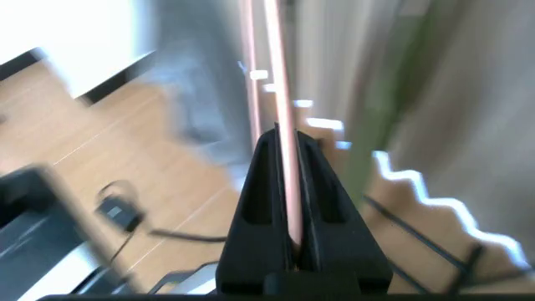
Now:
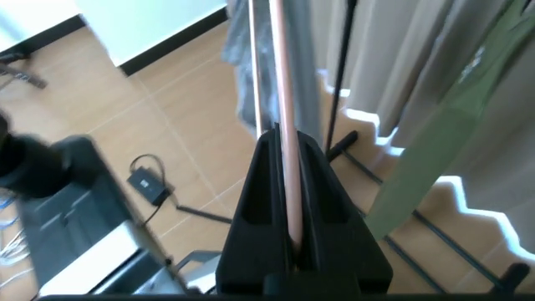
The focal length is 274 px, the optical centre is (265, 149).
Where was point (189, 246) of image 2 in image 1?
[164, 268]
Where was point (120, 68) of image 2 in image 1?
[82, 98]
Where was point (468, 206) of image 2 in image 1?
[428, 197]
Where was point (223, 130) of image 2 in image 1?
[192, 150]
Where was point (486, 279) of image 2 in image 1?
[451, 264]
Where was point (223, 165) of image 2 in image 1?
[194, 184]
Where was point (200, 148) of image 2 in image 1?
[170, 170]
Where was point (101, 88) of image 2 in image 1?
[63, 119]
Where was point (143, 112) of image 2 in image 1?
[109, 139]
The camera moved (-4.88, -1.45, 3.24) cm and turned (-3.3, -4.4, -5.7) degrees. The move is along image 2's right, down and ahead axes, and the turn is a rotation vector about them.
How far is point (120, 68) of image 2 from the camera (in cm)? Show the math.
Match in image 1: (82, 98)
Lens distortion: small
Without the rotation = (82, 98) rotated by (3.3, 4.4, 5.7) degrees = (115, 68)
Disparity in x = 115 − 120 = -5 px, too small to triangulate
Depth ≈ 174.3 cm
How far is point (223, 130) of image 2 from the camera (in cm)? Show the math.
Match in image 1: (192, 150)
Lens distortion: small
Without the rotation = (192, 150) rotated by (3.3, 4.4, 5.7) degrees = (215, 128)
Disparity in x = 215 − 223 = -8 px, too small to triangulate
Depth ≈ 140.6 cm
